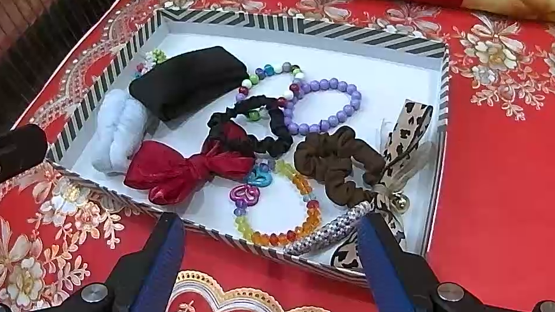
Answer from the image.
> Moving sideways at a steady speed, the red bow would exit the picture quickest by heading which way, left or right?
left
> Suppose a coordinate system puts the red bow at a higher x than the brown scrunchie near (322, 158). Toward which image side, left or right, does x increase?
left
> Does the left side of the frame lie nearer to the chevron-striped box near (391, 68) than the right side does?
no
